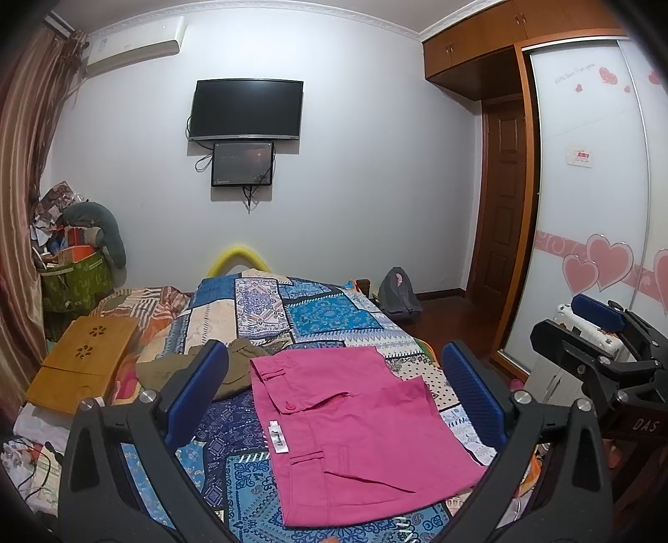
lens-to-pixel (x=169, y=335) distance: 69.9 centimeters
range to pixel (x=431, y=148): 191.4 centimeters
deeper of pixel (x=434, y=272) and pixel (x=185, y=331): Pixel (x=434, y=272)
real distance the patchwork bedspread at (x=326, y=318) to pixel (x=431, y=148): 184.7 centimeters
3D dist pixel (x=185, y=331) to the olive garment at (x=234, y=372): 29.3 centimeters
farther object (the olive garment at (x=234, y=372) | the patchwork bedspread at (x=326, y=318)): The patchwork bedspread
